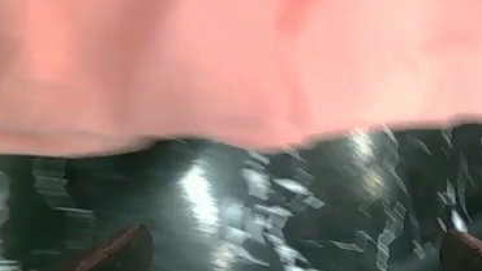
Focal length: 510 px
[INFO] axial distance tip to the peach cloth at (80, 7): 102 mm.
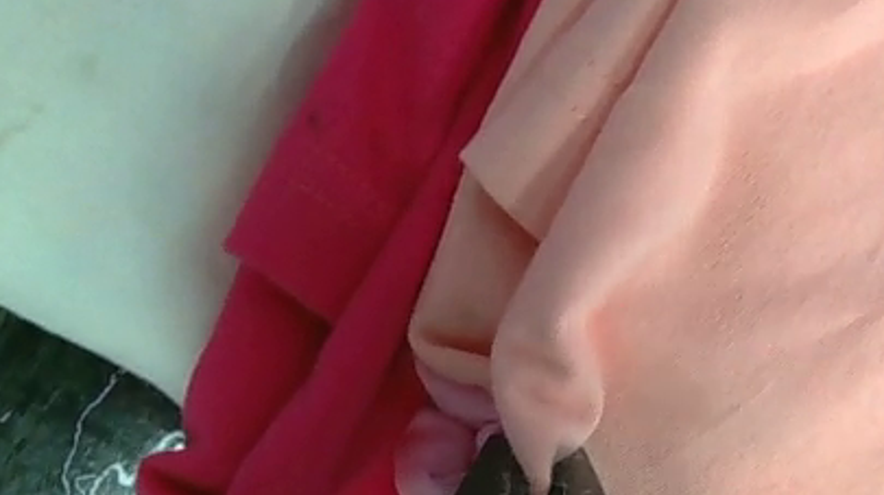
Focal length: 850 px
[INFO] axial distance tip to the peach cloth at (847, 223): 37 mm.
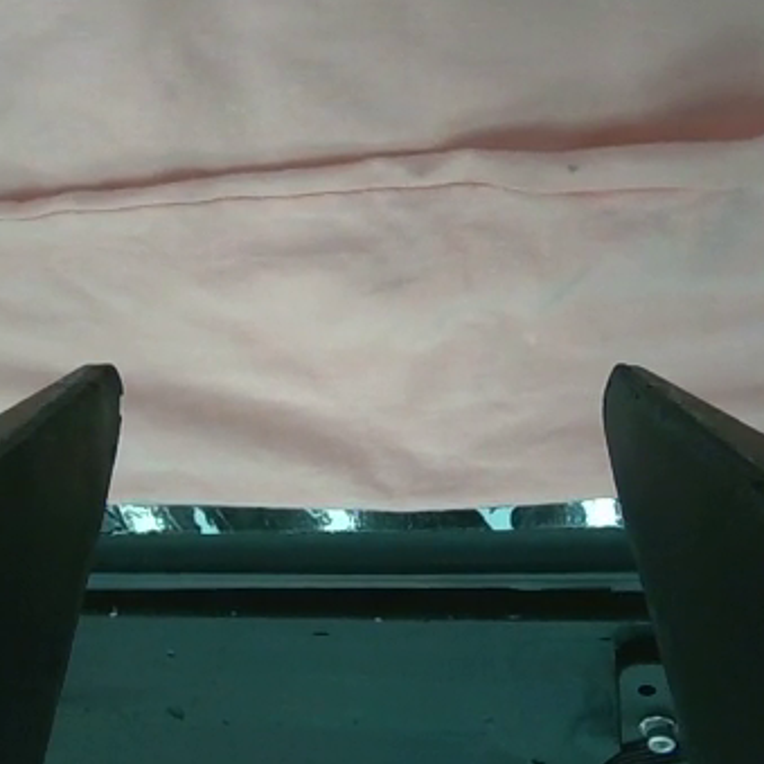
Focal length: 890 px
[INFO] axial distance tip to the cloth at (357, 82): 102 mm.
